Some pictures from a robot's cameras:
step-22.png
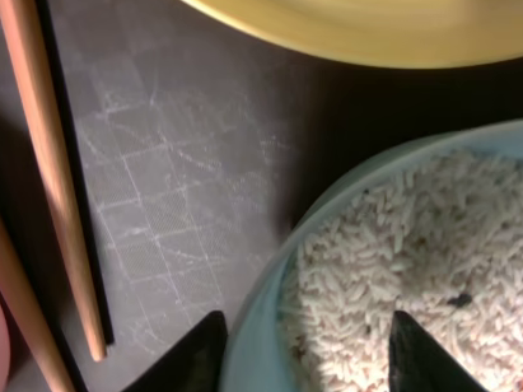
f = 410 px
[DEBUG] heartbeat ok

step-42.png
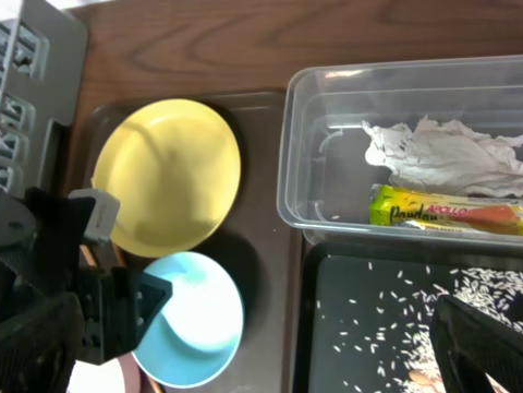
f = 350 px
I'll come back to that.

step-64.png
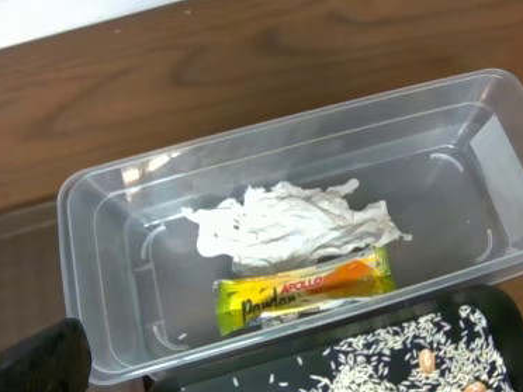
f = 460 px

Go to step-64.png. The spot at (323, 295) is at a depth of 34.0 cm.
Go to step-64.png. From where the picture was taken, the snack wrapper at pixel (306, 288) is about 34.3 cm away.
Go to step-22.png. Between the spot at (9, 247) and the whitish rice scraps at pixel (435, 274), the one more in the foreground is the whitish rice scraps at pixel (435, 274).
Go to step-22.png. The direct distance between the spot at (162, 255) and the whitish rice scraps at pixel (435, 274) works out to 7.8 cm.
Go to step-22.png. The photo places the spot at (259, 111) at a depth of 11.0 cm.
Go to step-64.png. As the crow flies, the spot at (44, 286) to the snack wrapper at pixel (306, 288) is 21.3 cm.
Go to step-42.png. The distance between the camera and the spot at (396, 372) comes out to 31.1 cm.
